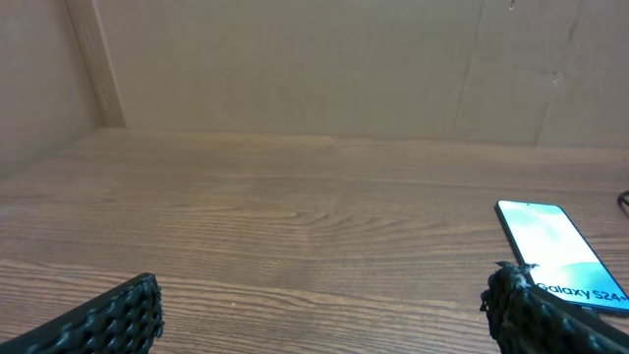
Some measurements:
Range to point [141, 231]?

38.0 cm

What's the depth to point [588, 30]?

49.2 cm

How far are point [361, 23] and point [141, 231] from each other?

45.3 cm

Distance, point [391, 267] to point [41, 270]?

36.1 cm

please estimate depth for point [410, 185]

46.2 cm

Is point [391, 267] nearer to the camera than point [361, 23], or the other way round?

Point [391, 267]

